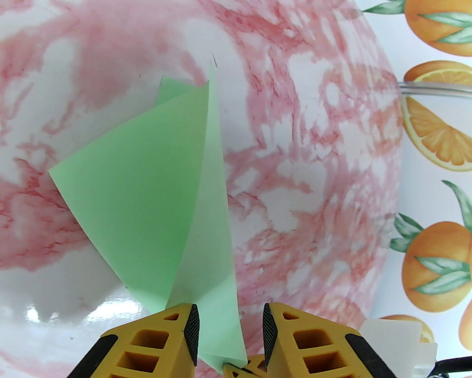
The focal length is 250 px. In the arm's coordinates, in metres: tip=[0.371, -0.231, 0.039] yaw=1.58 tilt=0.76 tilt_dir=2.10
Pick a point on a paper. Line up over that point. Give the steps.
Paper: at (145, 191)
Where the gripper would land: (181, 282)
Offset right in the picture ≈ -0.013 m
Offset up in the picture ≈ 0.044 m
Picture right, in the arm's axes = (cos(yaw), sin(yaw)) = (cos(1.58), sin(1.58)) = (-0.009, 1.000)
Picture up, in the arm's axes = (-sin(yaw), cos(yaw)) = (-1.000, -0.009)
Move = offset right * picture right + offset up * picture up = -0.013 * (-0.009, 1.000) + 0.044 * (-1.000, -0.009) = (-0.044, -0.013) m
New position = tip + move = (0.371, -0.231) + (-0.044, -0.013) = (0.327, -0.244) m
Distance to move = sqrt((-0.044)^2 + (-0.013)^2) = 0.046 m
Lined up before moving (within 0.02 m)? 0.046 >= 0.02, so no
